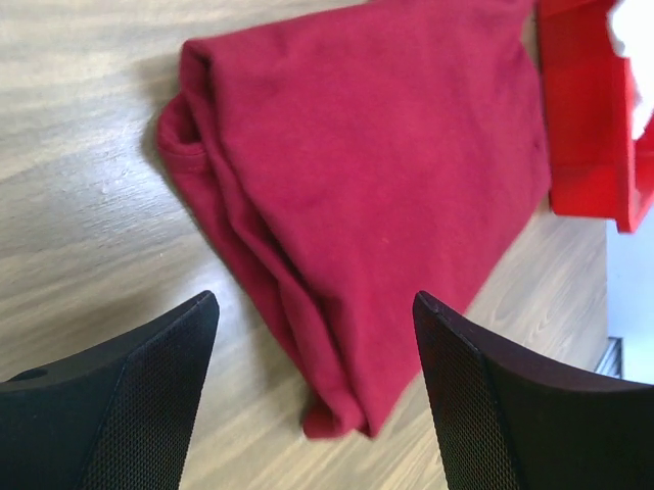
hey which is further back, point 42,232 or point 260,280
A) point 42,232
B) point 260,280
B
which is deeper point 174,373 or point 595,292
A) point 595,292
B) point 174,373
A
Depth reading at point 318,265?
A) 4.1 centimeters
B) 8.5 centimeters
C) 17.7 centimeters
C
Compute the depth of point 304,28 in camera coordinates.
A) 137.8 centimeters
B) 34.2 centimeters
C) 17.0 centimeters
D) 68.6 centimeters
C
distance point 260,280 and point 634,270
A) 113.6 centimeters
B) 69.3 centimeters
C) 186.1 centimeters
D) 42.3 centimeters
B
